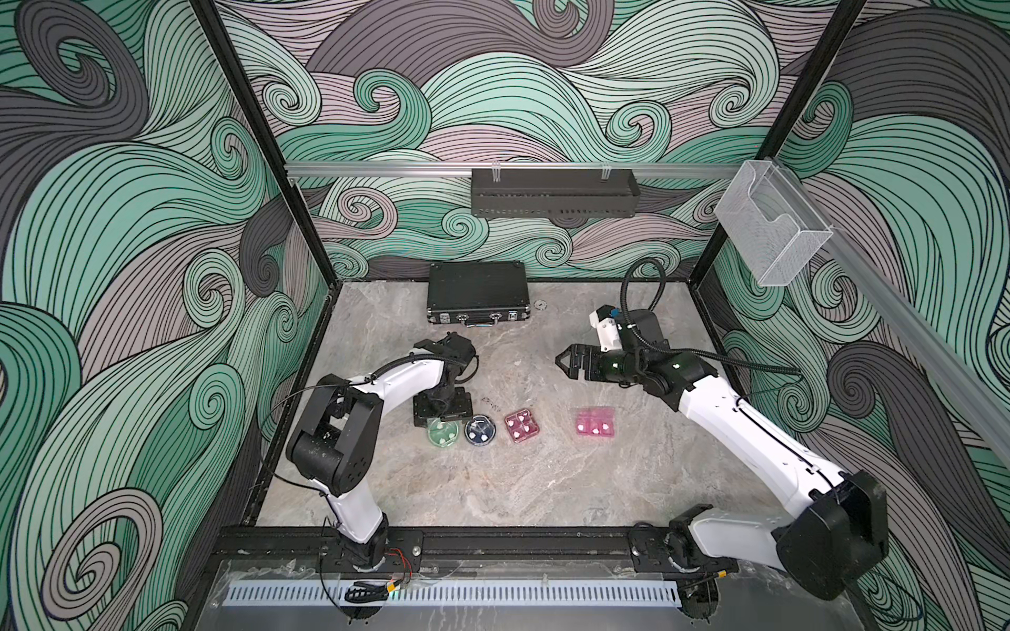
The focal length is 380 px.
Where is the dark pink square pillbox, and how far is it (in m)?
(521, 425), 0.908 m
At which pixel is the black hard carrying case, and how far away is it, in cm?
(485, 295), 113.1 cm
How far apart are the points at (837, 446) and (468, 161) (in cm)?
101.9
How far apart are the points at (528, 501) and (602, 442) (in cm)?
22.1
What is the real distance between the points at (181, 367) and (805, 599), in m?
1.21
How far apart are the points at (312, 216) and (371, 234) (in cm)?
16.5
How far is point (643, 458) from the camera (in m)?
0.87
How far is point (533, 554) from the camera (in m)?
0.76
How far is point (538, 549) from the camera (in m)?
0.76
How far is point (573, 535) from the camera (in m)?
0.78
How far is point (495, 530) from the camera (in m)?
0.78
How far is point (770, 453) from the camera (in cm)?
45.2
